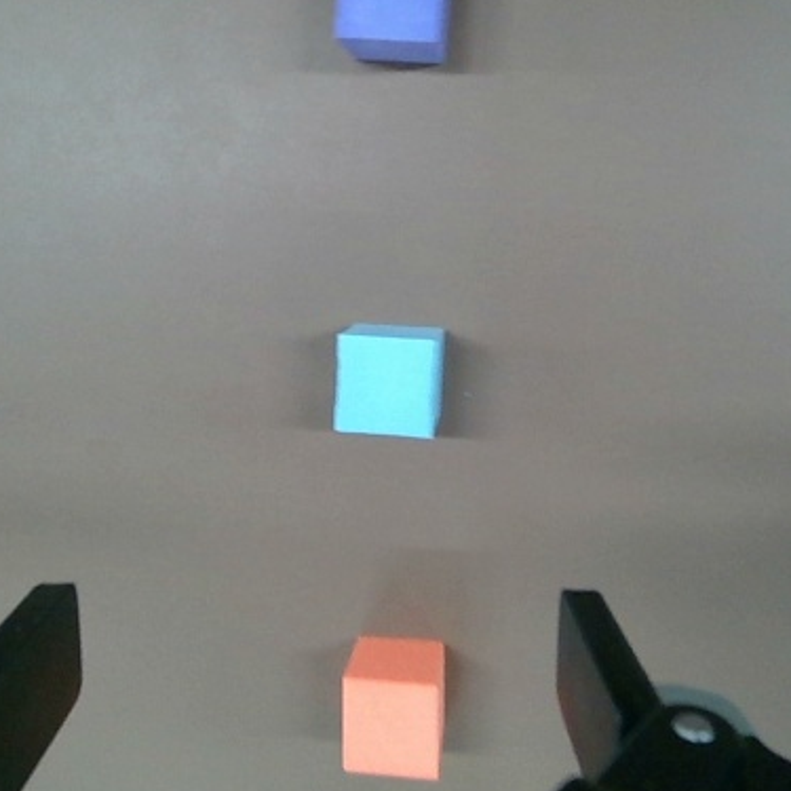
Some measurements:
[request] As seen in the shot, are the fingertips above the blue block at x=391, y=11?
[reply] No
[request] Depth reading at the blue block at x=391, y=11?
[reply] 18.5 in
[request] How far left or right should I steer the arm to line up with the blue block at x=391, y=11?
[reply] Right by 0.8 in
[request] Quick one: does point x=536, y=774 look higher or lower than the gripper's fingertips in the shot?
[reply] Lower
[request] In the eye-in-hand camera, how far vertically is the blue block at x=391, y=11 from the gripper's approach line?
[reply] Up by 7.7 in
